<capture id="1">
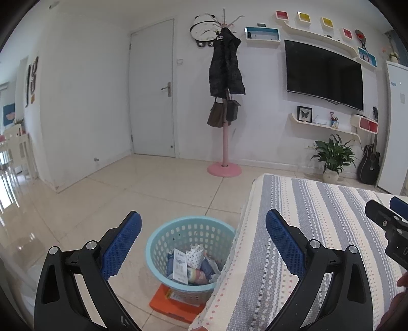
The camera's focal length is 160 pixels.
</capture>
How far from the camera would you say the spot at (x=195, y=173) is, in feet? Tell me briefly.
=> That's 5.4 ft.
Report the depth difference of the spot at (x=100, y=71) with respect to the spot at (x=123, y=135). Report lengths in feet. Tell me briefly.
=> Close to -2.3 ft.
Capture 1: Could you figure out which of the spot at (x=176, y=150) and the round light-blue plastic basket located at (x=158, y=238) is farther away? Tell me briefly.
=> The farther one is the spot at (x=176, y=150).
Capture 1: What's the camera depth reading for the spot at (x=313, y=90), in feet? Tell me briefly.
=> Approximately 4.0 ft.
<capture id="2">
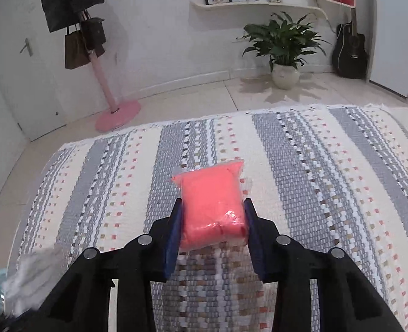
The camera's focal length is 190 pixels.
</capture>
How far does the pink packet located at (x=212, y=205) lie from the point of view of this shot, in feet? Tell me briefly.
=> About 0.3 ft from the camera.
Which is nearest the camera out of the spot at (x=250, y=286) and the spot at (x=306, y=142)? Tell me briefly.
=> The spot at (x=250, y=286) is nearer.
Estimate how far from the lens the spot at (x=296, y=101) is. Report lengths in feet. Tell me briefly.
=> The depth is 3.2 ft.
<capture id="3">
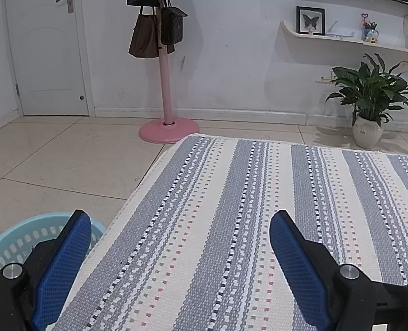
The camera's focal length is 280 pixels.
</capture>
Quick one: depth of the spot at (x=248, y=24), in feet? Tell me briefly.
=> Somewhere near 4.9 ft.
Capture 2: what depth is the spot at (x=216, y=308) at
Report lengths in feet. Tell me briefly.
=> I'd say 0.3 ft.
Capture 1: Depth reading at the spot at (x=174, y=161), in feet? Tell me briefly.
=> About 6.5 ft.
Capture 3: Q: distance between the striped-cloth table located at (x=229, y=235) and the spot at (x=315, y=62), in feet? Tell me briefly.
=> It comes to 5.0 ft.
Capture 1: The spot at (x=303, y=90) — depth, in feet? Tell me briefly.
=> Maybe 4.1 ft.
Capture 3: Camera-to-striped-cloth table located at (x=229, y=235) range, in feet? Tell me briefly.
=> 1.3 ft or so.
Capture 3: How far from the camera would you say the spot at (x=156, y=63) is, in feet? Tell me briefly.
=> About 5.7 ft from the camera.
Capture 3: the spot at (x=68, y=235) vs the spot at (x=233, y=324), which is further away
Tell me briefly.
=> My answer is the spot at (x=233, y=324).
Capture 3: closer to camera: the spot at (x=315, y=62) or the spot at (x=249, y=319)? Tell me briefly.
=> It looks like the spot at (x=249, y=319) is nearer.
